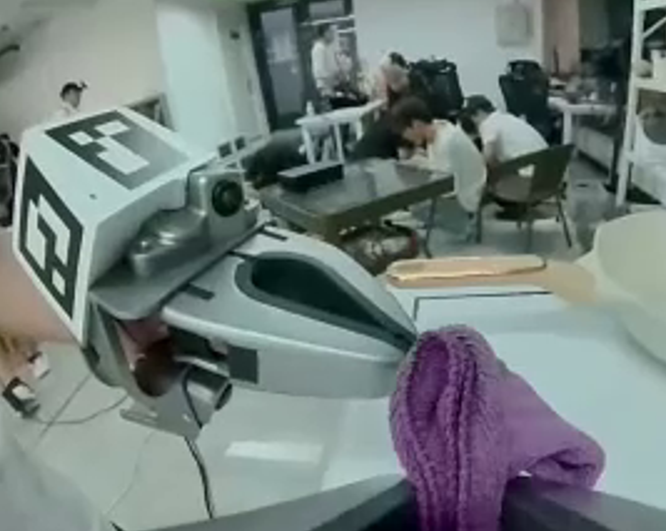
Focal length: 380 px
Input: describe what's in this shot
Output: A grey gripper with black-and-white markers and a small camera is next to a purple cloth and a pale pan on a white surface, with people sitting around tables in the room behind.
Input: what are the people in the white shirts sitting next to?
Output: A dark table
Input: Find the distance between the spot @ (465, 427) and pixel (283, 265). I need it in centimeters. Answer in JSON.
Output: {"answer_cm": 13}
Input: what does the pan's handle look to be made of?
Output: Wood, or something wood-look
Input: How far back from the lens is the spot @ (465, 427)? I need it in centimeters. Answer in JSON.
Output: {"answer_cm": 9}
